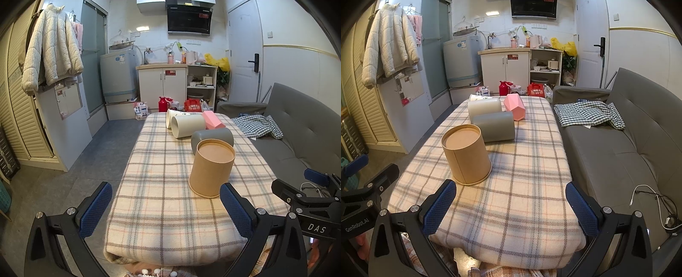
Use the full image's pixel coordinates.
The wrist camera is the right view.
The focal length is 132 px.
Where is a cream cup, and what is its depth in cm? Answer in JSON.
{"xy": [485, 106], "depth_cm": 38.8}
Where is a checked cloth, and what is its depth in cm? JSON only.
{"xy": [588, 115], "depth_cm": 79.1}
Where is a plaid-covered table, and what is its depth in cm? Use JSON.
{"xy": [528, 170], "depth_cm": 26.4}
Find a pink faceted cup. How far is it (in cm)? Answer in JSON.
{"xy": [515, 106], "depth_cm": 38.9}
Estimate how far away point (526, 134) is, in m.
0.36
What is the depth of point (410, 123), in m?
1.10
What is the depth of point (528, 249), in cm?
14.3
